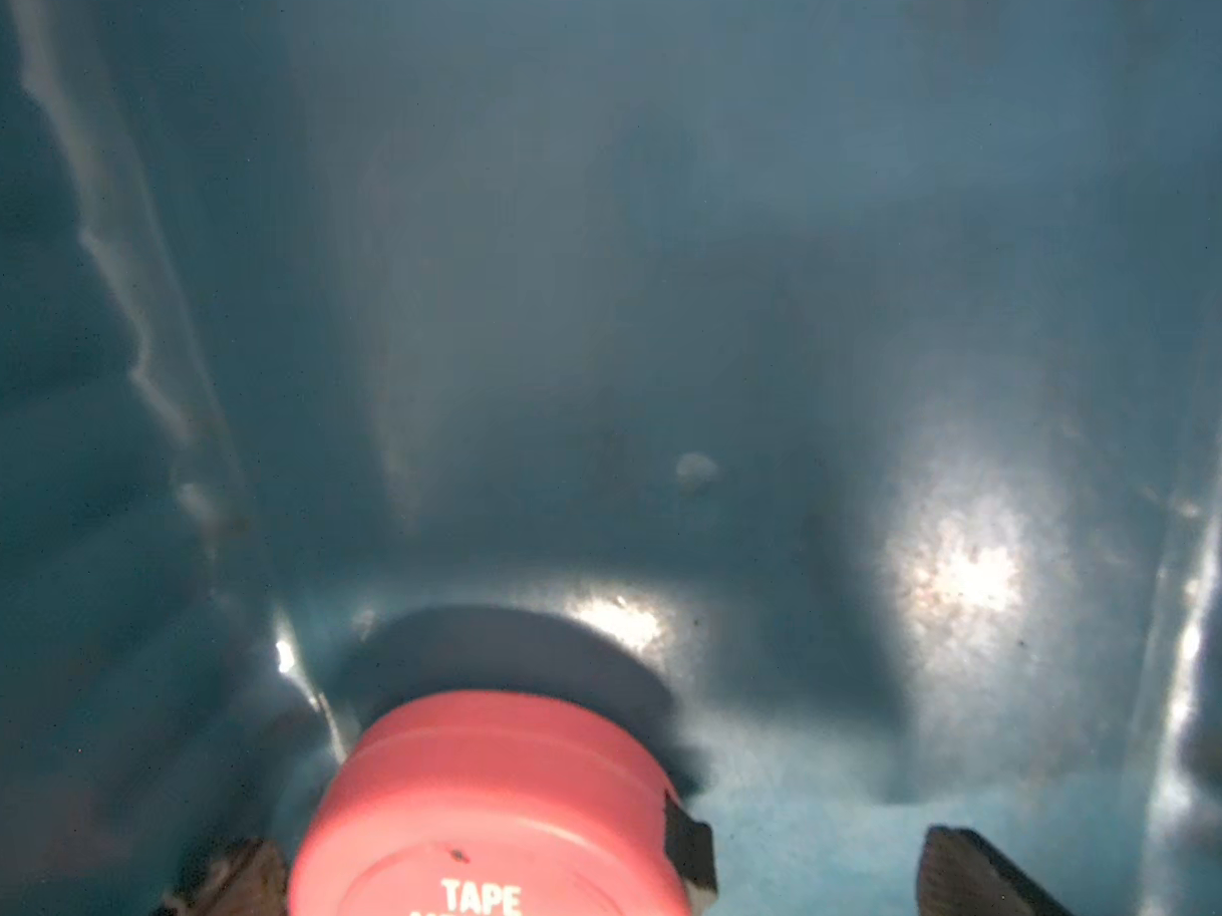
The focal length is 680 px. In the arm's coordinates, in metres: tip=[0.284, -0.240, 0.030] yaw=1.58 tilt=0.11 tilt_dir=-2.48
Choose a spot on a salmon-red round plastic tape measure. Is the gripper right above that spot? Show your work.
Salmon-red round plastic tape measure: pixel (494, 904)
Spot straight below the gripper: (577, 857)
Offset right in the image ≈ -0.010 m
Offset up in the image ≈ 0.001 m
Image right, in the arm's axes = (cos(yaw), sin(yaw)) = (cos(1.58), sin(1.58)) = (-0.009, 1.000)
Image up, in the arm's axes = (-sin(yaw), cos(yaw)) = (-1.000, -0.009)
Move = offset right × image right + offset up × image up = -0.010 × (-0.009, 1.000) + 0.001 × (-1.000, -0.009) = (-0.001, -0.010) m
Goal = tip + move = (0.284, -0.240) + (-0.001, -0.010) = (0.283, -0.250) m
Length of the move = √((-0.001)² + (-0.010)²) = 0.010 m
Lined up (within 0.02 m)? 0.010 < 0.02, so yes
